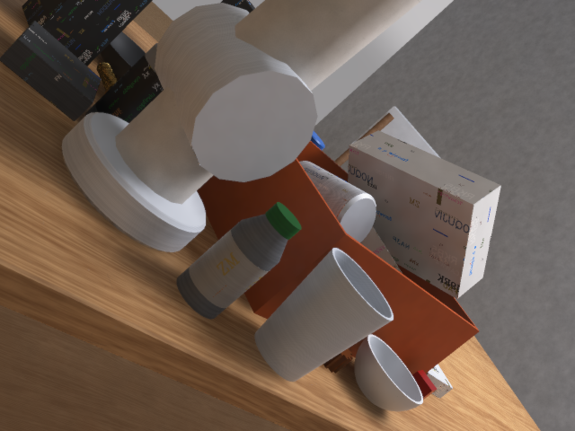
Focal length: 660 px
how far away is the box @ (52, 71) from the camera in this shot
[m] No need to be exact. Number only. 0.60
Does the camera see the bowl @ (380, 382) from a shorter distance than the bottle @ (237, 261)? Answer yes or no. no
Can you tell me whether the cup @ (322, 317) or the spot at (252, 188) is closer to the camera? cup @ (322, 317)
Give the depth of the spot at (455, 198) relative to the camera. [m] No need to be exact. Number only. 0.80
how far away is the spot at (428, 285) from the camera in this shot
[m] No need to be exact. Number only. 0.97
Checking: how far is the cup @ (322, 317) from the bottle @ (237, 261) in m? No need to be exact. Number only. 0.09
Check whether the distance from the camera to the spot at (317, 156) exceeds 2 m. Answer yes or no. no
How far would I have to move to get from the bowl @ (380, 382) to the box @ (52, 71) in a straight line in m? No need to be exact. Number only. 0.45
